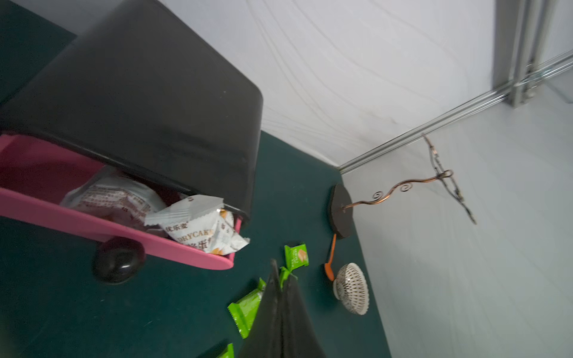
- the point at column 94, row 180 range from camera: 14cm
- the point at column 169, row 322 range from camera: 27cm
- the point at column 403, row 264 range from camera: 67cm
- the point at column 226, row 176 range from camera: 20cm
